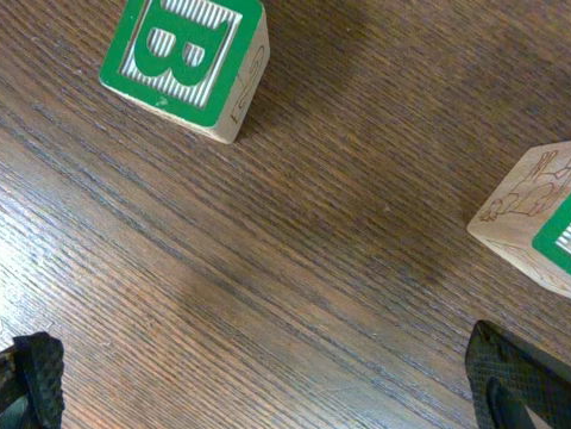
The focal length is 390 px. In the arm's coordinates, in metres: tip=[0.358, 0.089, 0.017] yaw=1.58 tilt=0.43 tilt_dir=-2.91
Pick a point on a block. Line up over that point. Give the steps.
Block: at (189, 53)
Where the gripper would land: (259, 318)
Error right in the picture ≈ -0.015 m
Error up in the picture ≈ 0.072 m
Picture right, in the arm's axes = (cos(yaw), sin(yaw)) = (cos(1.58), sin(1.58)) = (-0.009, 1.000)
Picture up, in the arm's axes = (-sin(yaw), cos(yaw)) = (-1.000, -0.009)
Move = error right * picture right + error up * picture up = -0.015 * (-0.009, 1.000) + 0.072 * (-1.000, -0.009) = (-0.072, -0.016) m
New position = tip + move = (0.358, 0.089) + (-0.072, -0.016) = (0.286, 0.073) m
Length of the move = sqrt((-0.072)^2 + (-0.016)^2) = 0.074 m
Lined up before moving (within 0.02 m)? 0.074 >= 0.02, so no
